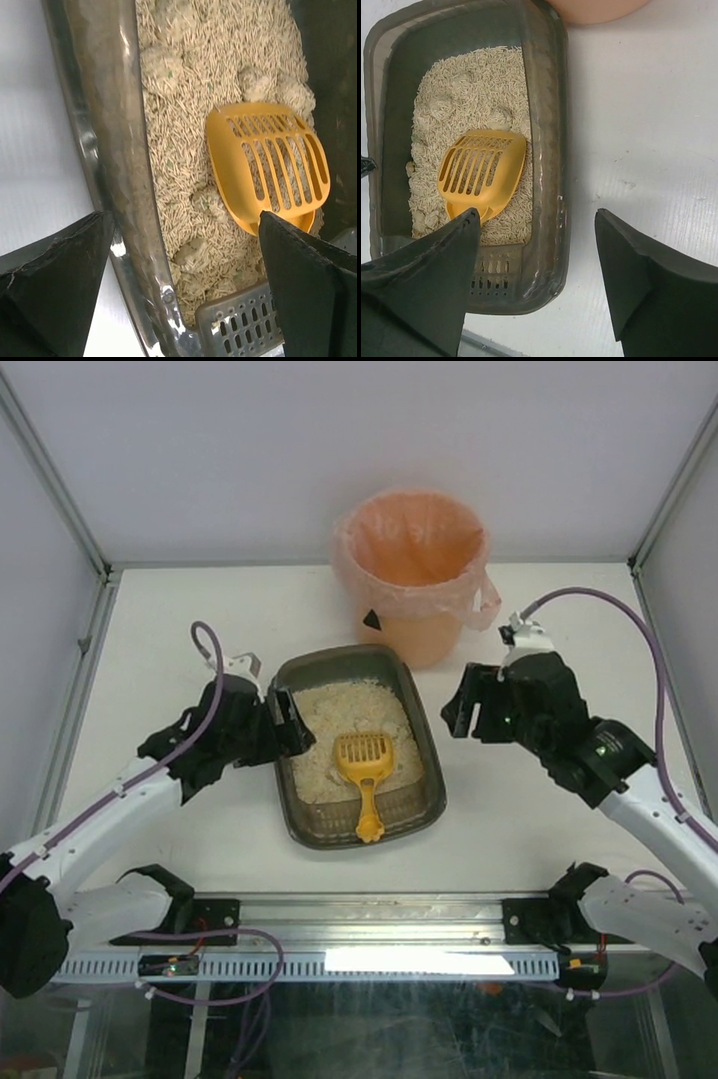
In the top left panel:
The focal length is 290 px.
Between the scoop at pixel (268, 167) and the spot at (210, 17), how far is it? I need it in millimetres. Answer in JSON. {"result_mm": 129}
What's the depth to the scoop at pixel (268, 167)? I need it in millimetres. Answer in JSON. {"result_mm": 223}
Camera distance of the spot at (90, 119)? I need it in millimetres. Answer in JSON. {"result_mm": 154}
